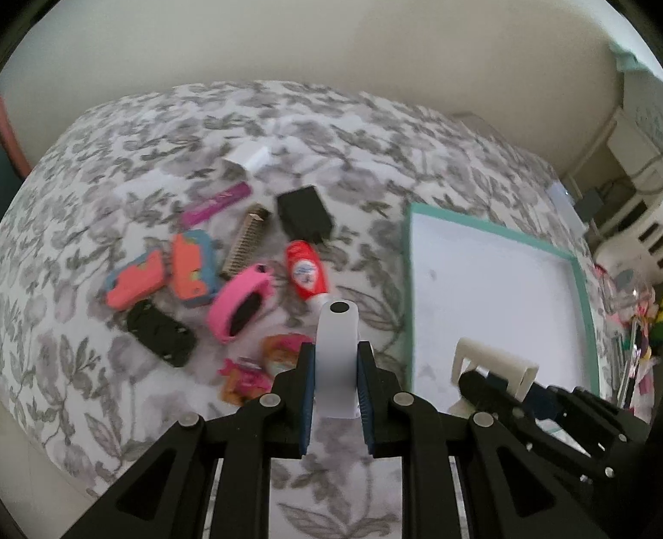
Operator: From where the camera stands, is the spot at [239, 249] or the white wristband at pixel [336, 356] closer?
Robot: the white wristband at pixel [336, 356]
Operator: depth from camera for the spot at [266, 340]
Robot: 7.6 inches
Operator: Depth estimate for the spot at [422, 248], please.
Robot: 10.5 inches
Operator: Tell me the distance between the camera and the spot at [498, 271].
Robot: 10.6 inches
